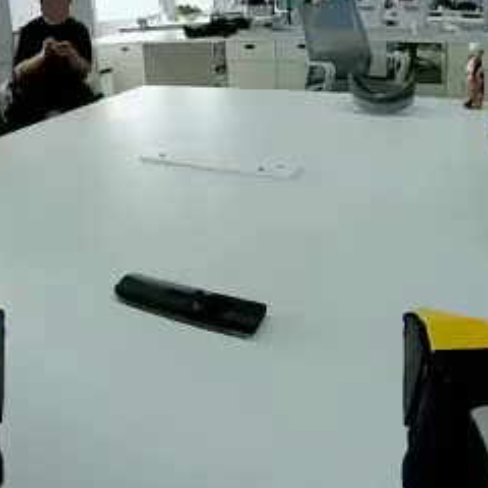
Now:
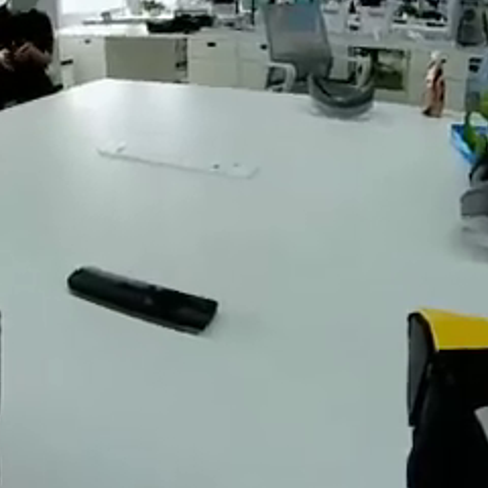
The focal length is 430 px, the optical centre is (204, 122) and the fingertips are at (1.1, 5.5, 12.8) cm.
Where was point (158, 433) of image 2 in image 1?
[203, 438]
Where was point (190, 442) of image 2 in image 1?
[235, 446]
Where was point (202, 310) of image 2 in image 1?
[250, 313]
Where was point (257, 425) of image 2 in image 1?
[303, 429]
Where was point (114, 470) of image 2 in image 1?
[156, 475]
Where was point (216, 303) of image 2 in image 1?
[265, 307]
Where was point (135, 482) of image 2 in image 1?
[176, 487]
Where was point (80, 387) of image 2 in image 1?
[124, 393]
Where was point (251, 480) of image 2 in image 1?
[295, 484]
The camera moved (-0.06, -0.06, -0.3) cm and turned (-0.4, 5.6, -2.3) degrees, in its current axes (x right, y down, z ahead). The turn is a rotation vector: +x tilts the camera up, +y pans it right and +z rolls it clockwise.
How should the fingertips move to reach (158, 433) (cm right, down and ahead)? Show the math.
Match in image 1: (203, 438)
Lens distortion: too large to triangulate
Depth by eye ≈ 24.0 cm
Right of the camera ≈ -3.2 cm
Down from the camera ≈ 21.7 cm
Offset = (right, down, depth) - fingertips = (-3.2, 21.7, 24.0) - (1.1, 5.5, 12.8) = (-4.3, 16.2, 11.2) cm
Would closing now pinch that exact spot? no
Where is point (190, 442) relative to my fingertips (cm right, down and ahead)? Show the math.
Match in image 1: (235, 446)
Lens distortion: too large to triangulate
Depth by eye ≈ 23.3 cm
Right of the camera ≈ -1.0 cm
Down from the camera ≈ 21.8 cm
Offset = (right, down, depth) - fingertips = (-1.0, 21.8, 23.3) - (1.1, 5.5, 12.8) = (-2.1, 16.3, 10.5) cm
Would closing now pinch that exact spot? no
